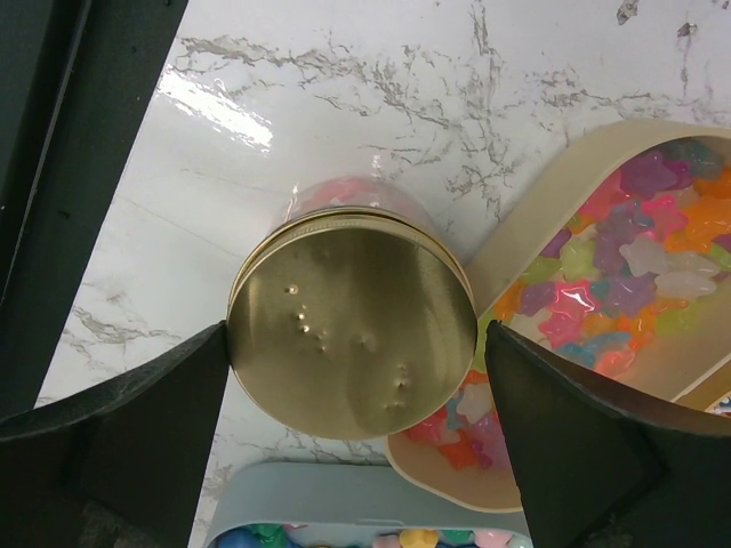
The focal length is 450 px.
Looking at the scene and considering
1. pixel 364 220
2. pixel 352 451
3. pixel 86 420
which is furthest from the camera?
pixel 352 451

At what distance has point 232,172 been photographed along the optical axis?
0.19 m

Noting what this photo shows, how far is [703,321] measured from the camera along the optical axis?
196 millimetres

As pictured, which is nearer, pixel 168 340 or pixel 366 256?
pixel 366 256

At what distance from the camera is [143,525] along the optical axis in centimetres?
9.0

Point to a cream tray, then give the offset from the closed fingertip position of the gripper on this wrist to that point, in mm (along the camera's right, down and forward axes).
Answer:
(503,274), offset (55, -21, 20)

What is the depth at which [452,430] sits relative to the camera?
0.23 meters

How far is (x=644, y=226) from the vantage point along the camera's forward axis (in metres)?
0.18

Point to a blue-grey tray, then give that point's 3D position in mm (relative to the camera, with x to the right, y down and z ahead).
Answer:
[284, 485], at (-44, 117, 246)

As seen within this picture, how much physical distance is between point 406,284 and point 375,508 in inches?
6.24

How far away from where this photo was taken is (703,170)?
17.3cm

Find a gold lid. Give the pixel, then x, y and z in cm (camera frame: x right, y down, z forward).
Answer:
(352, 325), at (-0.3, 1.5, 13.6)

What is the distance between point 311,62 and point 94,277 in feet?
0.47

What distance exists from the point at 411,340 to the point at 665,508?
0.263ft

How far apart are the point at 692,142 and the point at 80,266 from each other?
268 millimetres

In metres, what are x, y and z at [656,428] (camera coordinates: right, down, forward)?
(0.044, 0.023, 0.066)

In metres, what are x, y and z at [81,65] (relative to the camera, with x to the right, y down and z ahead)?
(-0.112, -0.083, 0.175)

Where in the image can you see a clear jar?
(330, 190)

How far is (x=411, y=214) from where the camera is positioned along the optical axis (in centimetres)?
18.8

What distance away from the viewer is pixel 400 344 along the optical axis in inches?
5.43

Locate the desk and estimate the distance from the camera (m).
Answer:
(378, 69), 0.174 m

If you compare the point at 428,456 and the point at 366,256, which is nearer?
the point at 366,256
